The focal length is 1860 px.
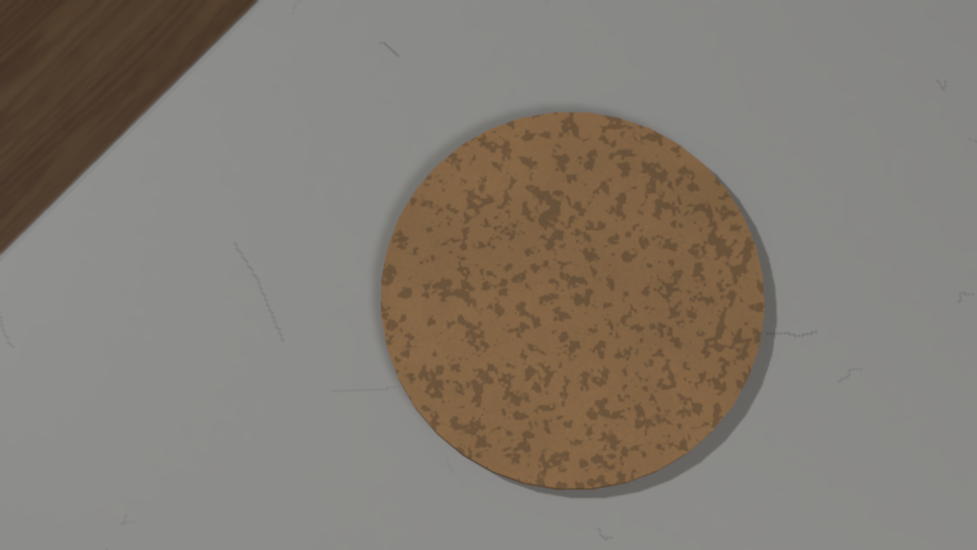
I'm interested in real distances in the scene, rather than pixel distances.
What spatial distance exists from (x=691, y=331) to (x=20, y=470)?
0.17 meters

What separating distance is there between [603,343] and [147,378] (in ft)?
0.37

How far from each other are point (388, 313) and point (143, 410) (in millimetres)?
64

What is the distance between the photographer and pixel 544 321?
0.46m

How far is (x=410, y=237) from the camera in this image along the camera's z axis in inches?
18.09

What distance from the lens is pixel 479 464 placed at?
0.45m

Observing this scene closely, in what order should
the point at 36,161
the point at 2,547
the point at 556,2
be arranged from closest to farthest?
the point at 2,547, the point at 556,2, the point at 36,161

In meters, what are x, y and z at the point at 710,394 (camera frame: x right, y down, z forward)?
(0.054, 0.029, 0.452)

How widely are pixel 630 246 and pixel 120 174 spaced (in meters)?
0.13

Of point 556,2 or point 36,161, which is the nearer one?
point 556,2

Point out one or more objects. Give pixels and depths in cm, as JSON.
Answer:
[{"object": "coaster", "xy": [572, 300], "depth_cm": 45.6}]

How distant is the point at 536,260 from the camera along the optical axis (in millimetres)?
458

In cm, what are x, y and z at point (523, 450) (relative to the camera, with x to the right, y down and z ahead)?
(0.8, 4.2, 44.9)

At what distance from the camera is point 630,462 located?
17.65 inches

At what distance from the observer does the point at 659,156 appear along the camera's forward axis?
464 millimetres

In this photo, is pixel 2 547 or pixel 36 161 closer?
pixel 2 547

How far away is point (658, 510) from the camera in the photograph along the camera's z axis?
0.45 meters

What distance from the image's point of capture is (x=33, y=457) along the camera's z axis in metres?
0.45
